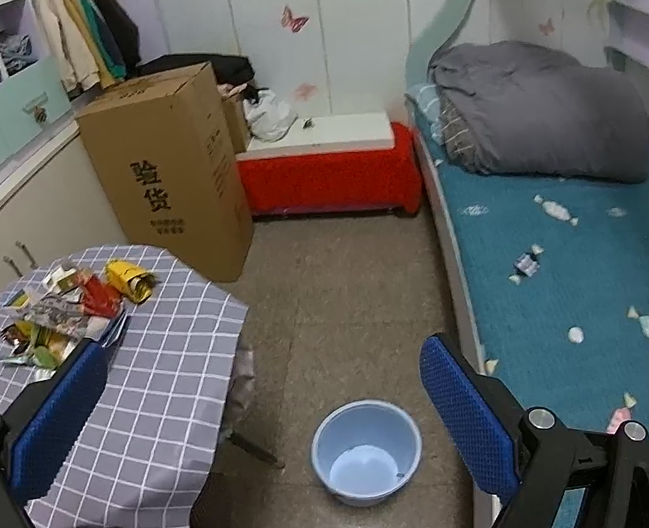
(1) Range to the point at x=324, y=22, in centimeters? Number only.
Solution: 147.8
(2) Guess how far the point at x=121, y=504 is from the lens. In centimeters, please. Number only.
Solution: 34.2
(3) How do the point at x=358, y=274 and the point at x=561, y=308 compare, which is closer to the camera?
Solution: point at x=561, y=308
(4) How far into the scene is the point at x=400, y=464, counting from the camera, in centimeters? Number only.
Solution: 92.0
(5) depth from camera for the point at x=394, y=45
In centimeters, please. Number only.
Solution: 153.9
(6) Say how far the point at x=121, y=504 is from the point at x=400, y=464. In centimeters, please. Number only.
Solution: 76.4
